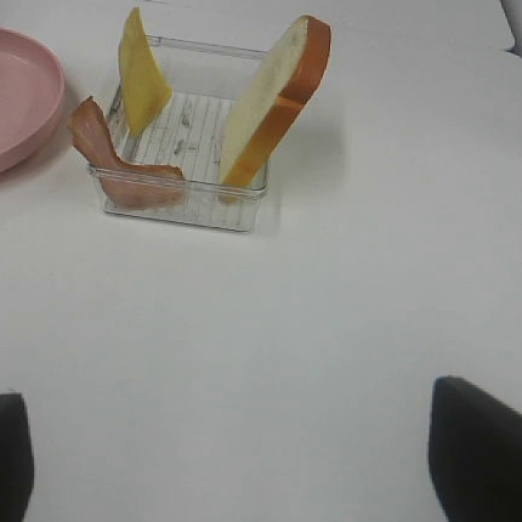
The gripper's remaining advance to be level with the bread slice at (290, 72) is 335 mm.
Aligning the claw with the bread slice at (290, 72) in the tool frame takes 54 mm right and 50 mm up.
